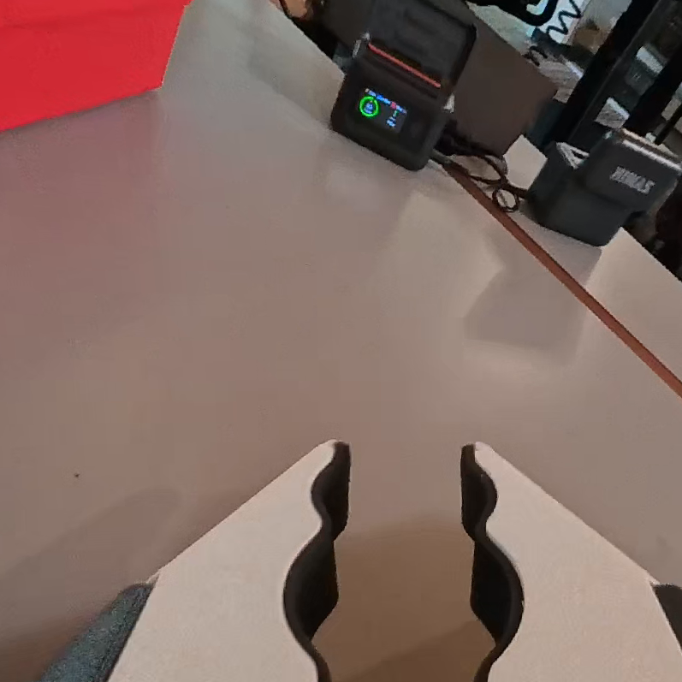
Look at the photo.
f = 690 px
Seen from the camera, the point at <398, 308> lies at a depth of 0.410 meters.
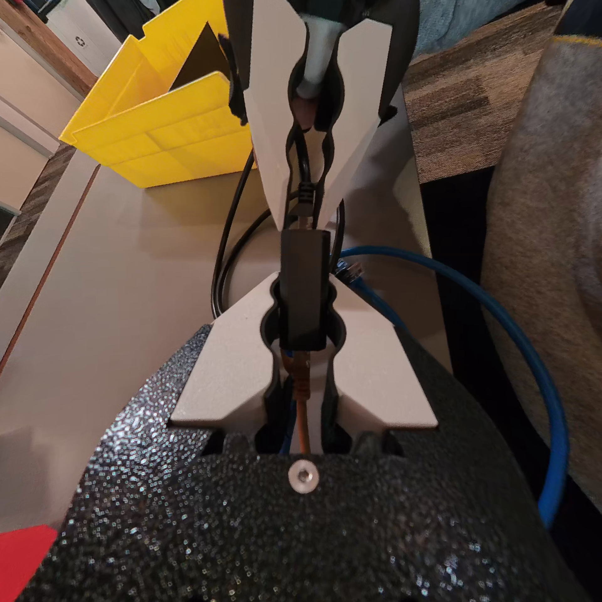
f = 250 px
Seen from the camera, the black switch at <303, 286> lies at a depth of 0.105 meters.
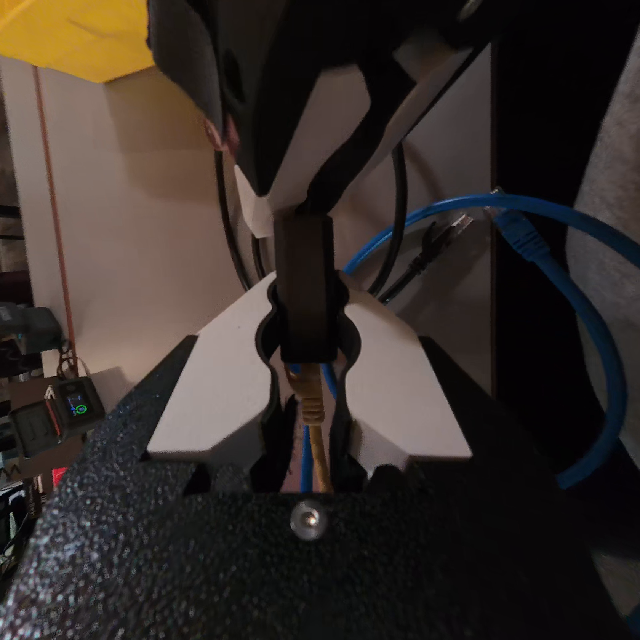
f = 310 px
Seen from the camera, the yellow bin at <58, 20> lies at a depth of 0.206 meters.
